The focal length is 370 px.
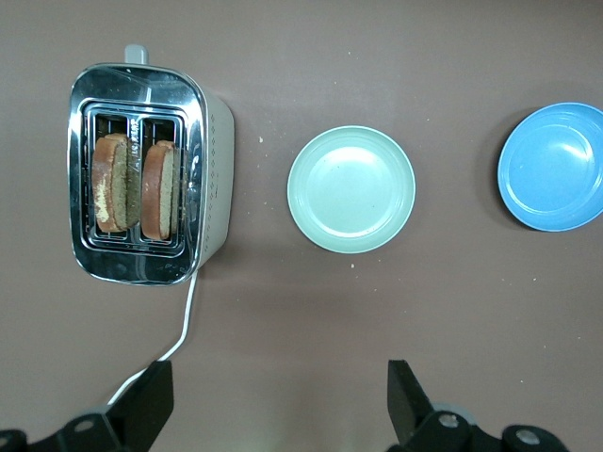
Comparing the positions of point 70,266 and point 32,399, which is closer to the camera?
point 70,266

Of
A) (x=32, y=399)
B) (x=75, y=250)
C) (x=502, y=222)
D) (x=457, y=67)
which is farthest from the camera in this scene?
(x=32, y=399)

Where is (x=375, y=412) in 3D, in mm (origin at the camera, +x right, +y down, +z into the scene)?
(129, 334, 662)

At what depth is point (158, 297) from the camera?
622 millimetres

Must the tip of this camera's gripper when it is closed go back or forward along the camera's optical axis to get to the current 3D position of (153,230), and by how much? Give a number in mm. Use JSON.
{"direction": "forward", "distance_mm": 222}

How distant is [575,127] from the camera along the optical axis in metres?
0.561

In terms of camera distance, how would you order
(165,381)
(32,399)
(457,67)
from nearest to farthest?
(165,381) < (457,67) < (32,399)

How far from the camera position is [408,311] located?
62.6cm

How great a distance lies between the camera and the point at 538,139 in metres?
0.565

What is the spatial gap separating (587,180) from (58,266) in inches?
34.57

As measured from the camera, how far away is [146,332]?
2.079ft

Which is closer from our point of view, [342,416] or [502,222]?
[502,222]

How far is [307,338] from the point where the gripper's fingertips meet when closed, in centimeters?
48.8

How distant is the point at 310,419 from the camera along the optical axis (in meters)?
0.665

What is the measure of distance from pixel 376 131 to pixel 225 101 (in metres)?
0.236

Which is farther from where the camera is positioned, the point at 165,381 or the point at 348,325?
the point at 348,325

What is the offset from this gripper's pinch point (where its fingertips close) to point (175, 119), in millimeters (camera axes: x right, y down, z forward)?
(-130, -183, 232)

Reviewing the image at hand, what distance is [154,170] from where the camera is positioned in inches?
14.51

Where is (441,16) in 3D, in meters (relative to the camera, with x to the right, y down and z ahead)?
(0.205, -0.320, 0.542)

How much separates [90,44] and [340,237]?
0.484m

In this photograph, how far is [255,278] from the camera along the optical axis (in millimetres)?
615

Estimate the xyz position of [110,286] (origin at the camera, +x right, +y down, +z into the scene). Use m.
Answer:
(-0.331, 0.097, 0.619)

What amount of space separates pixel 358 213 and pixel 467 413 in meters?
0.427

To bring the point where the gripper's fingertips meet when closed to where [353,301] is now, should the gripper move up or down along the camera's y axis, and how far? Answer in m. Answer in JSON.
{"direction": "down", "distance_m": 0.060}

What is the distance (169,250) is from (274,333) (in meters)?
0.282

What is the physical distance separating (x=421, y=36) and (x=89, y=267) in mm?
560

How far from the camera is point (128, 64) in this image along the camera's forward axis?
38.7 cm
